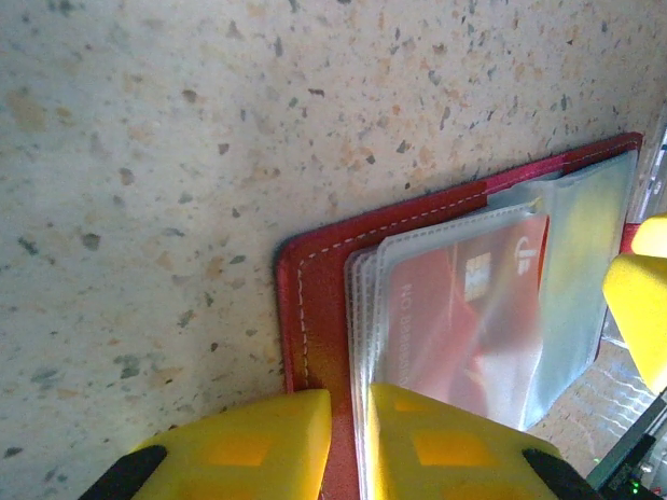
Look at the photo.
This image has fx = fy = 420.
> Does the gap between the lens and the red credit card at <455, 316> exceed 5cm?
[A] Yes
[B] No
[A] Yes
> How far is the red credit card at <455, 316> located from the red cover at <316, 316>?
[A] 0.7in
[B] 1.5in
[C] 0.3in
[B] 1.5in
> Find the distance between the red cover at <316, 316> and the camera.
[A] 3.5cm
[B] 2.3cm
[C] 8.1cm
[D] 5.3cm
[C] 8.1cm
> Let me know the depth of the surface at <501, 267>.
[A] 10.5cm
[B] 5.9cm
[A] 10.5cm
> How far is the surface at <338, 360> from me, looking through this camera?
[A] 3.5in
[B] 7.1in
[A] 3.5in
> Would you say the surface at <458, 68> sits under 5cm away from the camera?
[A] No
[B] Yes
[A] No
